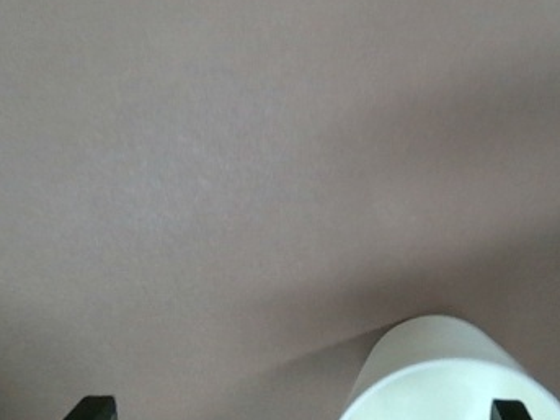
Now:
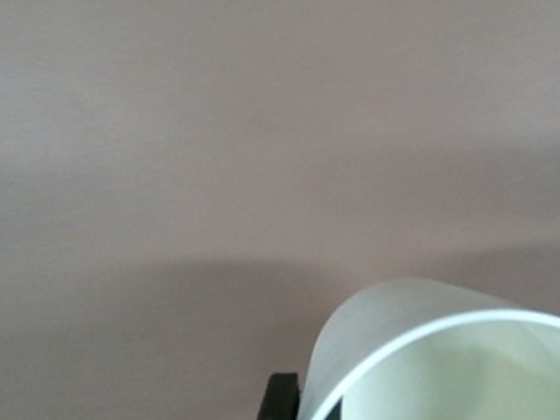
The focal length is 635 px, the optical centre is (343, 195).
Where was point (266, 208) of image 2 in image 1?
out of view
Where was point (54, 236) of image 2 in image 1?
out of view
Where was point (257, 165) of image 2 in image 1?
out of view
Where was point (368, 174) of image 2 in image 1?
out of view
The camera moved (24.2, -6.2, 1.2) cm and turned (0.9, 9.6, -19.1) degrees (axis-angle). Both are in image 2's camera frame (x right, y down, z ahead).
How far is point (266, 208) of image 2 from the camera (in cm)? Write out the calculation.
Same point in image 1: out of view, so can't triangulate
Estimated depth ≈ 25.3 cm
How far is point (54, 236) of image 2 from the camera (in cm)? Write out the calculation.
Same point in image 1: out of view, so can't triangulate
Estimated depth ≈ 24.8 cm
